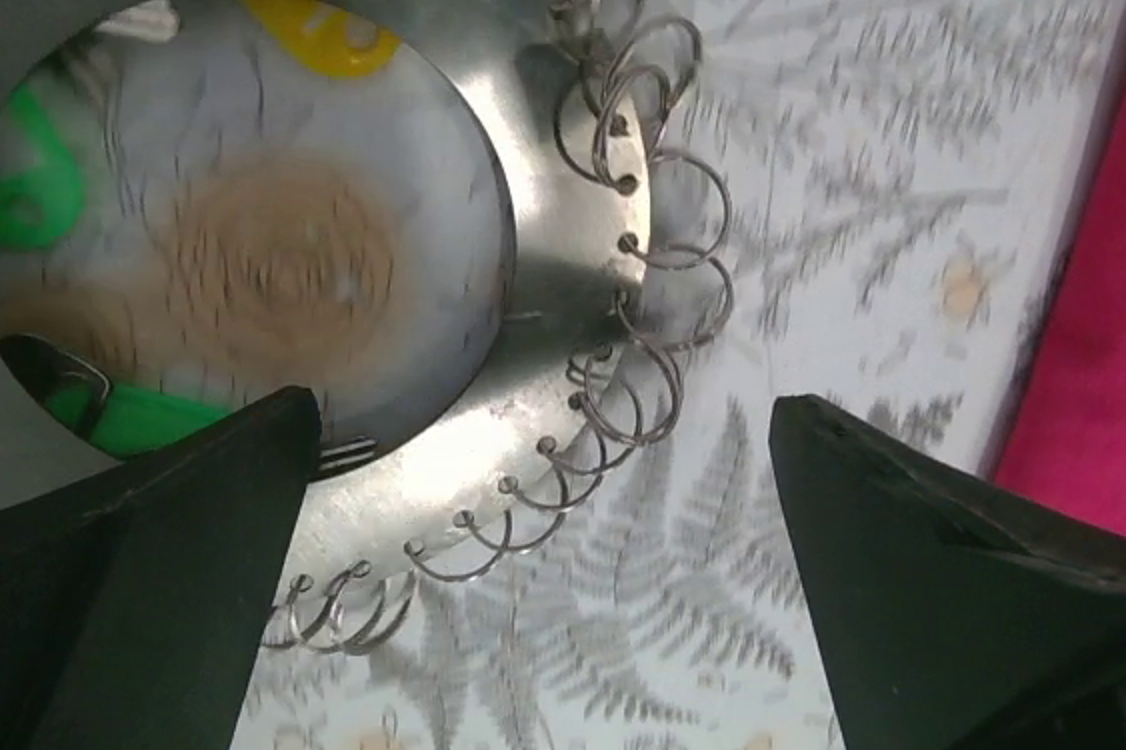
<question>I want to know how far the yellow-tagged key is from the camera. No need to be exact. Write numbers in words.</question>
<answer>five inches</answer>
